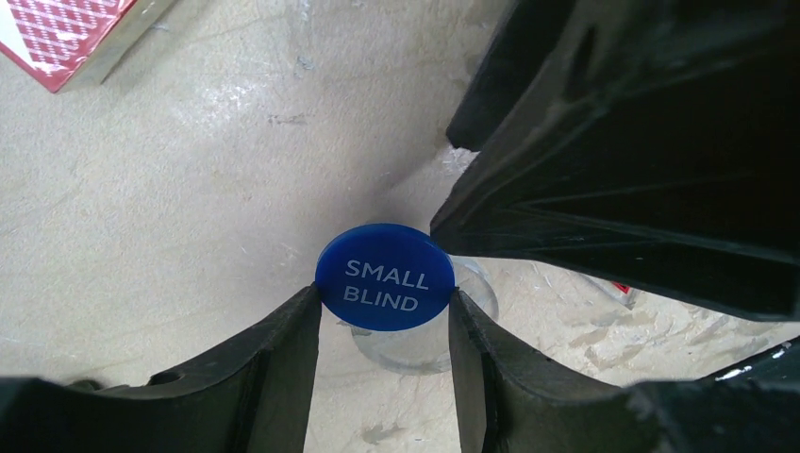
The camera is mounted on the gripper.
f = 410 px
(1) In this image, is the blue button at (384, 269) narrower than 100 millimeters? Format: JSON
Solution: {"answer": true}
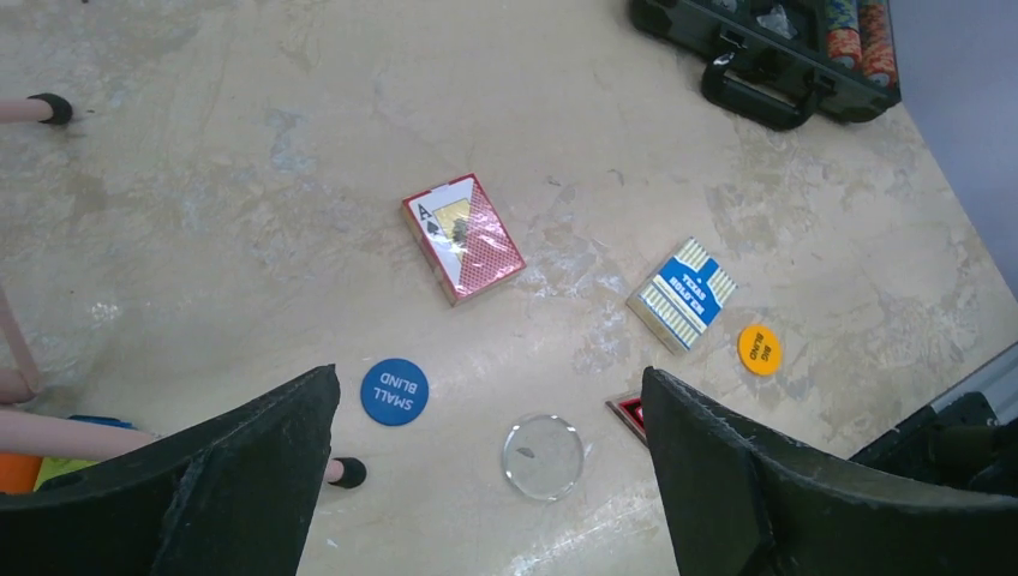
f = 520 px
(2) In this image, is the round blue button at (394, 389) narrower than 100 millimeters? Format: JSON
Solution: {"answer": true}
